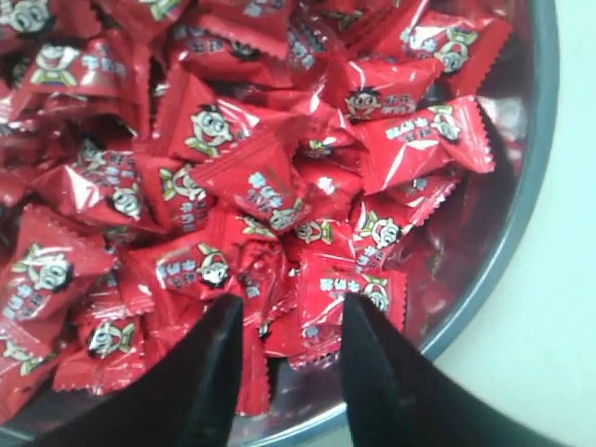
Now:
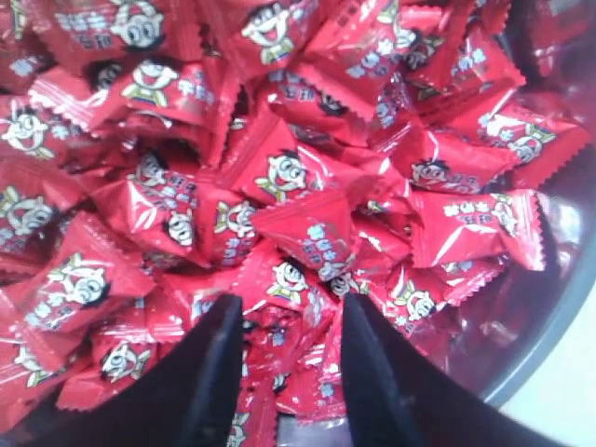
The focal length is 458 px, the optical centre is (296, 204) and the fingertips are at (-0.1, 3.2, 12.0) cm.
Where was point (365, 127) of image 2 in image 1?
[285, 67]
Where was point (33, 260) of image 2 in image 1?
out of view
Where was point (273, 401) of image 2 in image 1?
[261, 349]
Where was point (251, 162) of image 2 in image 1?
[177, 124]
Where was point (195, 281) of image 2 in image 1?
[157, 250]
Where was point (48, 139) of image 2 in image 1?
out of view
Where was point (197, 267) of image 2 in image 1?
[155, 235]
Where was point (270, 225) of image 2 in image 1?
[210, 182]
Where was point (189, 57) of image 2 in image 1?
[88, 33]
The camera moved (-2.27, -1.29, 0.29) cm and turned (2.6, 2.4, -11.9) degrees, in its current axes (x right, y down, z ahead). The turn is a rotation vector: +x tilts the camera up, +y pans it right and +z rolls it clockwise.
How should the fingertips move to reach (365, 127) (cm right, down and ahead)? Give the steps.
In image 1: (285, 67)
Lens distortion: small
Corrected for the turn = (285, 67) rotated by (-2.6, -2.4, 11.9) degrees = (292, 88)
Shift in x = 292 − 365 = -73 px
Pixels from centre = 292 − 296 = -4 px
Depth = (focal length × move right − pixels from centre × move ahead) / shift = (458 × (-2.27) − (-4) × 0.29) / (-73) = (-1039.66 − (-1.16)) / (-73) = -1038.5 / (-73) = 14.2 cm
Right of the camera = (x − centre x) × depth / focal length = (365 − 296) × 14.2 / 458 = 2.1 cm
Down from the camera = (y − centre y) × depth / focal length = (127 − 204) × 14.2 / 458 = -2.4 cm
From the fingertips = (right, down, depth) − fingertips = (2.1, -2.4, 14.2) − (-0.1, 3.2, 12.0) = (2.2, -5.6, 2.2) cm
Between the fingers? no
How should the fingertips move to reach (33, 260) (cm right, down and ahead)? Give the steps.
In image 1: out of view, so can't triangulate
Depth ≈ 13.6 cm
Right of the camera = (x − centre x) × depth / focal length = (33 − 296) × 13.6 / 458 = -7.8 cm
Down from the camera = (y − centre y) × depth / focal length = (260 − 204) × 13.6 / 458 = 1.7 cm
From the fingertips = (right, down, depth) − fingertips = (-7.8, 1.7, 13.6) − (-0.1, 3.2, 12.0) = (-7.7, -1.5, 1.6) cm
Between the fingers? no
